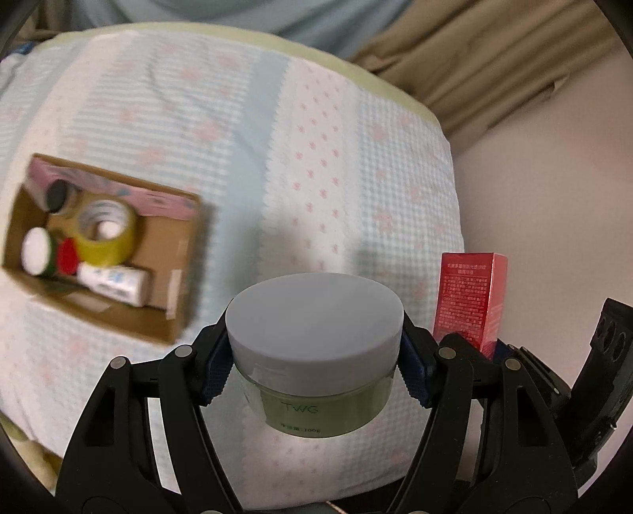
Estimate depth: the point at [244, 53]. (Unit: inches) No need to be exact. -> 16 inches
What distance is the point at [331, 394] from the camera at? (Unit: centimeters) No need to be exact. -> 8 centimeters
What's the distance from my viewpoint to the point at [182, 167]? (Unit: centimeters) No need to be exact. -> 33 centimeters
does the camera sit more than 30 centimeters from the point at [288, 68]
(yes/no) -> yes
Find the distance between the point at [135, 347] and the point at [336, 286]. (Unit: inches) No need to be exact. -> 13 inches
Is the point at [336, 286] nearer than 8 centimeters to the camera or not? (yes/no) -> no
